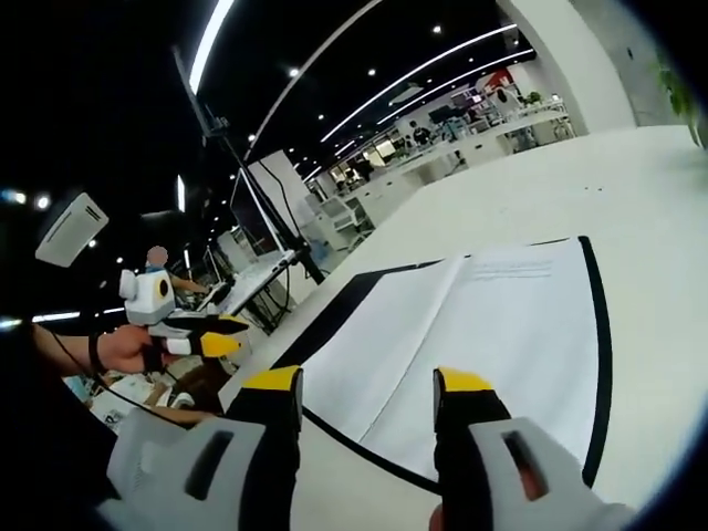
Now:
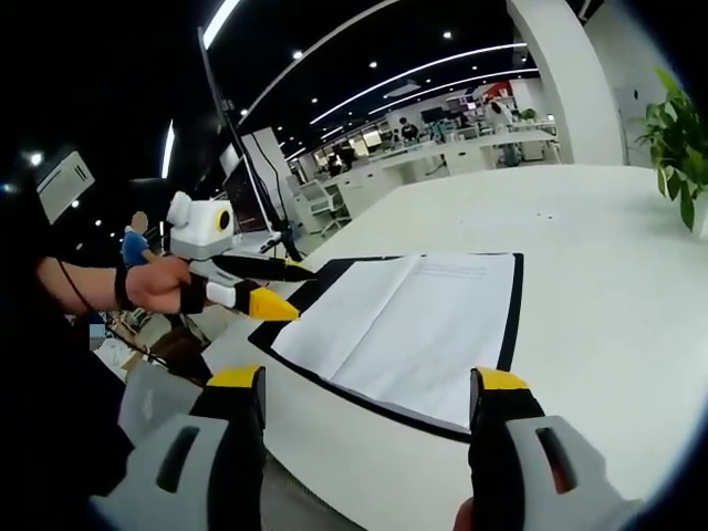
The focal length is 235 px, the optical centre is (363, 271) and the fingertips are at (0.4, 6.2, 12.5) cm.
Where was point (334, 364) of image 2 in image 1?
[370, 412]
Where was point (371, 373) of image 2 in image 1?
[417, 429]
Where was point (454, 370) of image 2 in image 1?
[553, 399]
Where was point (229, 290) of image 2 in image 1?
[184, 341]
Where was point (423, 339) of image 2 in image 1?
[492, 361]
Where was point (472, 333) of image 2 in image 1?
[558, 345]
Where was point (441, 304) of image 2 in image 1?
[507, 315]
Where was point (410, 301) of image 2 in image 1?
[464, 316]
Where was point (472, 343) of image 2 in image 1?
[562, 358]
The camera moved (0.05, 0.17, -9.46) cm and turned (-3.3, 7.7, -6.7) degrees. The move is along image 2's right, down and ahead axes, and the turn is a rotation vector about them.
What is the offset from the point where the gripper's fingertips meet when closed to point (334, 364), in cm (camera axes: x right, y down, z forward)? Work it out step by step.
Match in image 1: (370, 412)
Lens distortion: too large to triangulate
Estimated depth ≈ 30.2 cm
Right of the camera ≈ -3.9 cm
Down from the camera ≈ 12.8 cm
From the fingertips = (right, down, depth) − fingertips = (-3.9, 12.8, 30.2) − (0.4, 6.2, 12.5) = (-4.3, 6.6, 17.7) cm
Is that point where the fingertips would close? no
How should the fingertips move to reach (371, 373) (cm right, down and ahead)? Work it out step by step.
Match in image 1: (417, 429)
Lens distortion: too large to triangulate
Estimated depth ≈ 26.3 cm
Right of the camera ≈ 1.0 cm
Down from the camera ≈ 12.3 cm
From the fingertips = (right, down, depth) − fingertips = (1.0, 12.3, 26.3) − (0.4, 6.2, 12.5) = (0.6, 6.1, 13.8) cm
Is that point where the fingertips would close? no
